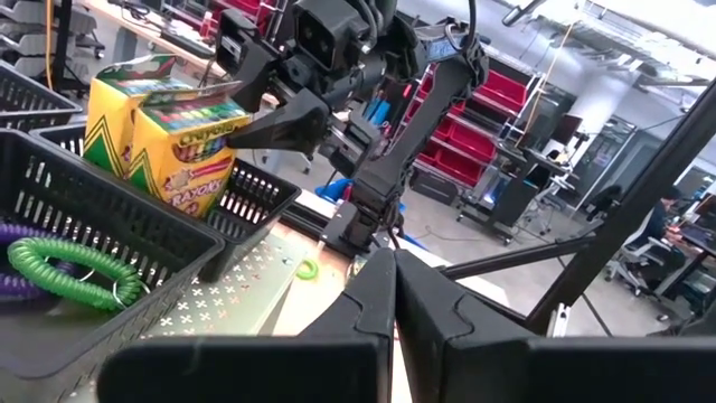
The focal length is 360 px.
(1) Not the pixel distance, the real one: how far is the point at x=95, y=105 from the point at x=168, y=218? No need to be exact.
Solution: Roughly 0.09 meters in a straight line.
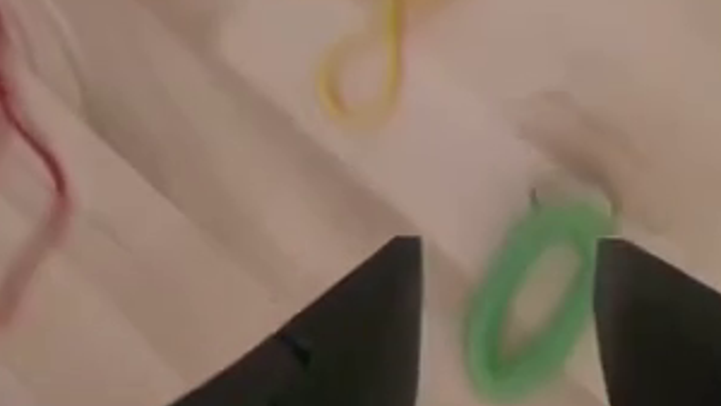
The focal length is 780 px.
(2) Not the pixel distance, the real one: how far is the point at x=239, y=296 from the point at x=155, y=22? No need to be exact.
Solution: Roughly 0.09 meters in a straight line.
